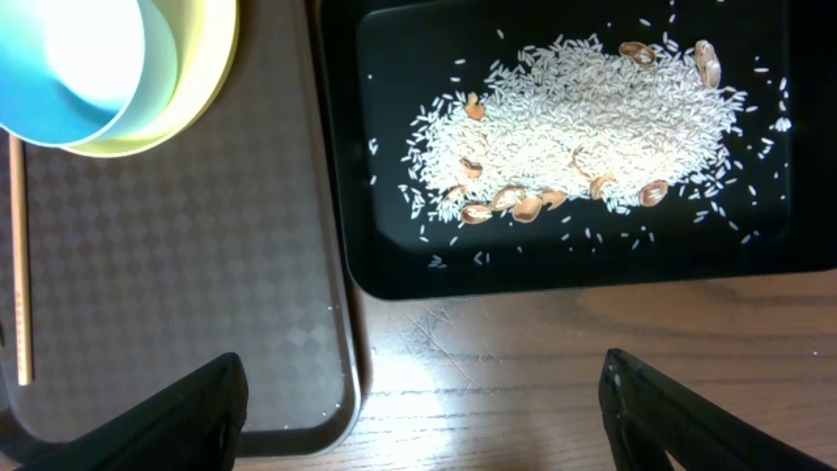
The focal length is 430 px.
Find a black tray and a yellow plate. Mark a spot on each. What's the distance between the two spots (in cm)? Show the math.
Black tray: at (390, 39), depth ≈ 26.7 cm
Yellow plate: at (202, 18), depth ≈ 27.3 cm
Offset across the image ≈ 12.4 cm
Depth offset = 27.3 - 26.7 = 0.6 cm
Straight-line distance = sqrt(offset across the image^2 + depth offset^2) = sqrt(12.4^2 + 0.6^2) = 12.4 cm
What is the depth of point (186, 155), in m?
0.291
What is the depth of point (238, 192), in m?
0.289
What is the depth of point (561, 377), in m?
0.279
